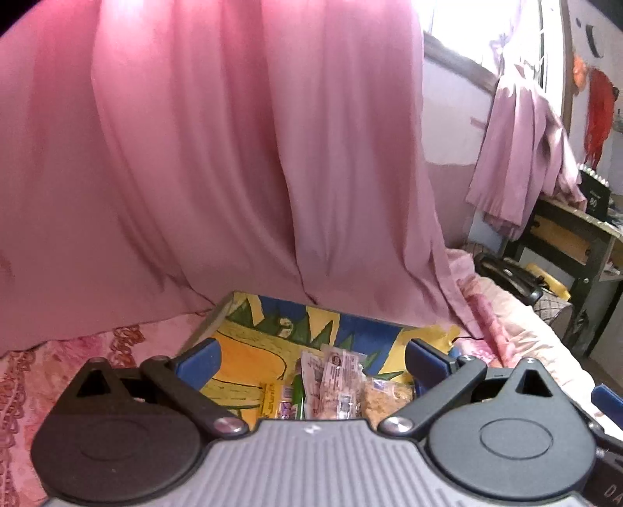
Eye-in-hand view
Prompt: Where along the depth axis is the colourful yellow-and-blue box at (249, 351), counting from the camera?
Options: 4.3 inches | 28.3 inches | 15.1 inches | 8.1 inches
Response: 15.1 inches

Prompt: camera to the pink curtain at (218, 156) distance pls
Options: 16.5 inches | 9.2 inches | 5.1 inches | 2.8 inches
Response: 16.5 inches

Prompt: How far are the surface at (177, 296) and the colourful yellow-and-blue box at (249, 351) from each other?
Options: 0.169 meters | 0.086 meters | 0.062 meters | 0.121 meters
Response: 0.169 meters

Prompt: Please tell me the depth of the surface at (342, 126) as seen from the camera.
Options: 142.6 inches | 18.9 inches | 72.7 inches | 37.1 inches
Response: 18.9 inches

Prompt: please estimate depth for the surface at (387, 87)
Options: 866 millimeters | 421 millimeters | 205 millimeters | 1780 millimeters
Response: 421 millimeters

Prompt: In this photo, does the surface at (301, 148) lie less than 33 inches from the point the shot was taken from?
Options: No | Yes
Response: Yes

